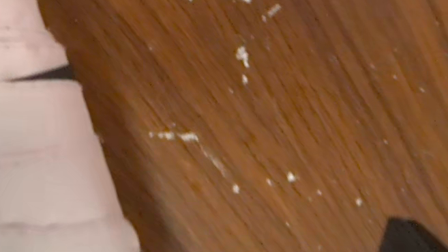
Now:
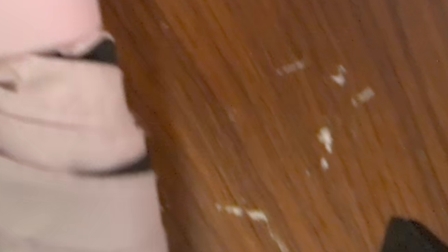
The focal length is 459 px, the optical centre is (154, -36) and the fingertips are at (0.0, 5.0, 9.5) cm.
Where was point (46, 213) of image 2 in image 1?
out of view
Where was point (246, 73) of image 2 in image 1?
[158, 4]
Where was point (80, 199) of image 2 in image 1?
[13, 104]
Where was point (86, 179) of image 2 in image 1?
[16, 84]
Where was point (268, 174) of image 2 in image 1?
[193, 96]
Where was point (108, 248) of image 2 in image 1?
[46, 144]
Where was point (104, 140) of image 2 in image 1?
[28, 49]
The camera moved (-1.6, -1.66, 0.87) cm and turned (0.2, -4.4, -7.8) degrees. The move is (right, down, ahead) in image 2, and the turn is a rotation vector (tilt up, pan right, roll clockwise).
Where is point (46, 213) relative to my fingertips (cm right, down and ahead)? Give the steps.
In image 1: out of view, so can't triangulate
Depth by eye ≈ 8.3 cm
Right of the camera ≈ -2.0 cm
Down from the camera ≈ 4.2 cm
Offset = (right, down, depth) - fingertips = (-2.0, 4.2, 8.3) - (0.0, 5.0, 9.5) = (-2.0, -0.8, -1.2) cm
If I closed now, would that point be between the fingertips? maybe
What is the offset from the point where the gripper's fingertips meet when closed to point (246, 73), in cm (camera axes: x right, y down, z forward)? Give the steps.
In image 1: (158, 4)
Lens distortion: small, but non-square pixels can throw off triangulation
Depth by eye ≈ 13.3 cm
Right of the camera ≈ 2.7 cm
Down from the camera ≈ 2.9 cm
Offset = (right, down, depth) - fingertips = (2.7, 2.9, 13.3) - (0.0, 5.0, 9.5) = (2.7, -2.1, 3.8) cm
If I closed now, would that point be between the fingertips? no
